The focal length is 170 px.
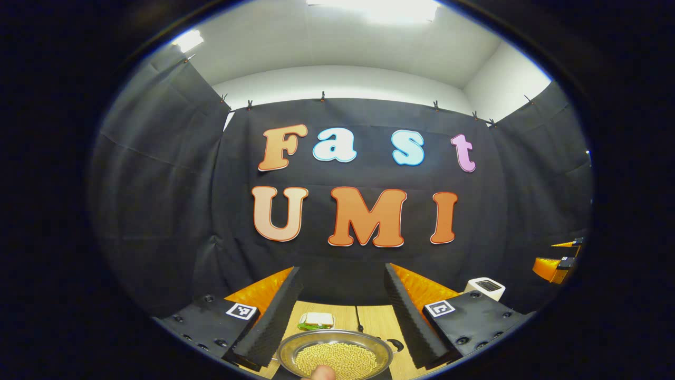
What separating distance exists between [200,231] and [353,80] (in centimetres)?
220.7

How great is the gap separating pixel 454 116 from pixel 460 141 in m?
0.252

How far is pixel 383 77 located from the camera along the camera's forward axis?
5.321 feet

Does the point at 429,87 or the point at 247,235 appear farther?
the point at 429,87

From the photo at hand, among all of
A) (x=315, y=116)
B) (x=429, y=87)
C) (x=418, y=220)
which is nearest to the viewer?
(x=418, y=220)

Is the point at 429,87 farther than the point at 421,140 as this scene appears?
Yes

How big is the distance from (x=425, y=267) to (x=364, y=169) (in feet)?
2.142

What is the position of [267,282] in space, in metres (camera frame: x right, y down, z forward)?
(-0.054, 0.081, 0.107)

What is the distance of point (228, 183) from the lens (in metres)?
0.866

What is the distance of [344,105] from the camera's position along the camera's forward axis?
98.8 cm

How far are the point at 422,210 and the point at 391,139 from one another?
1.549 ft

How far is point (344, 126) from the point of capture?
3.058 ft

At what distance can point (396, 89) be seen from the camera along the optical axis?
1.581 m

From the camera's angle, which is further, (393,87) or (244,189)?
(393,87)

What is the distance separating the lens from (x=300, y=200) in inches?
31.75

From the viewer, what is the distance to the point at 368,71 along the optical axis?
1651mm

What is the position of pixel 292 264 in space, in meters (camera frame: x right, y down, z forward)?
(-0.219, 0.415, 0.751)

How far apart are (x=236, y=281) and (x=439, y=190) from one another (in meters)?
1.255

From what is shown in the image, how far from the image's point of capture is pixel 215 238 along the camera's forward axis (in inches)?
28.01

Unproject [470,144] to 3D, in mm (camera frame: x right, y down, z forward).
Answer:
(894, -354, 820)

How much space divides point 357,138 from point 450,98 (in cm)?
185.1

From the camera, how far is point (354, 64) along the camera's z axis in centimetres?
171.1

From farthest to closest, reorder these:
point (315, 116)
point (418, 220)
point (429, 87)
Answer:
point (429, 87)
point (315, 116)
point (418, 220)
